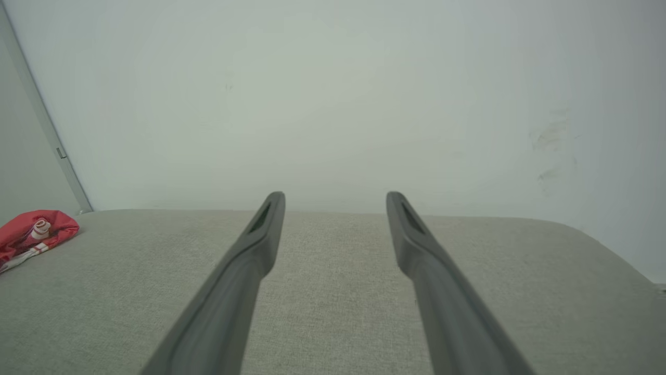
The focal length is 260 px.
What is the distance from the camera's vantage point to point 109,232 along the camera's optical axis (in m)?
0.473

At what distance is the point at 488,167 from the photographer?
0.578 metres

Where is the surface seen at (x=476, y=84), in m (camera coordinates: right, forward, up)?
(0.303, 0.523, 0.210)

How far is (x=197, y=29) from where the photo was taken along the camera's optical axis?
58.1 centimetres

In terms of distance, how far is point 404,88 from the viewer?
1.806 ft

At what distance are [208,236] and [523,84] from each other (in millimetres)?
677

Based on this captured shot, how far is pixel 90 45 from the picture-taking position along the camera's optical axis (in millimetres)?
639

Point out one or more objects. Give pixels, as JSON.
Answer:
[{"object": "garment", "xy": [31, 232]}]

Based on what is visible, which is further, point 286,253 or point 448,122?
point 448,122

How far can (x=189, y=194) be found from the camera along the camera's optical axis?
0.763 meters

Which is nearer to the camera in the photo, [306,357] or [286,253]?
[306,357]

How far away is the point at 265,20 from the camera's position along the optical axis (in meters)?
0.549

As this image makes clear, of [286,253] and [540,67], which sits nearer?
[286,253]

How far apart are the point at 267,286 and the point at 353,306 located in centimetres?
10.9

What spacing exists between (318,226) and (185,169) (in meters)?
0.505

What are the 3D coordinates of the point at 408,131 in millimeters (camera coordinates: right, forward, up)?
(178, 581, 122)

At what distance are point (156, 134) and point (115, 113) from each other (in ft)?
0.452

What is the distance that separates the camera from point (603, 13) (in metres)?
0.437
